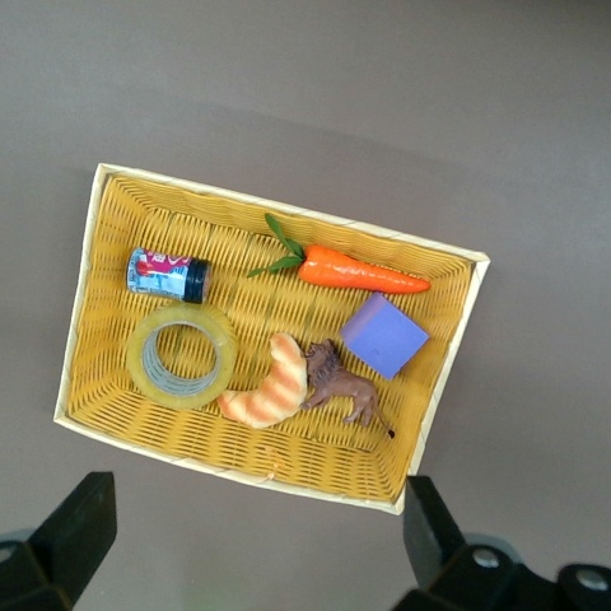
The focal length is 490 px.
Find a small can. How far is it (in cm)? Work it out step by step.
Location: (162, 274)
Opposite edges: (127, 268), (208, 283)
Size in pixels = √((208 - 127)² + (283 - 268)²) = 82 px
True size ≈ 8.4 cm
Distance from the camera = focal length × true size / size in pixels = 490 × 8.4 / 82 = 50.2 cm
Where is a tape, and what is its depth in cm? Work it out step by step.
Location: (173, 391)
Opposite edges: (126, 356), (236, 356)
Size in pixels = 236 - 126 = 110 px
True size ≈ 11.2 cm
Distance from the camera = focal length × true size / size in pixels = 490 × 11.2 / 110 = 49.9 cm
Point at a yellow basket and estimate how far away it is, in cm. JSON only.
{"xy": [321, 457], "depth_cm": 55.7}
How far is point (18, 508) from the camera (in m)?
0.602
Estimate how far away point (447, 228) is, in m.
0.535
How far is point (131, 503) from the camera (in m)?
0.598
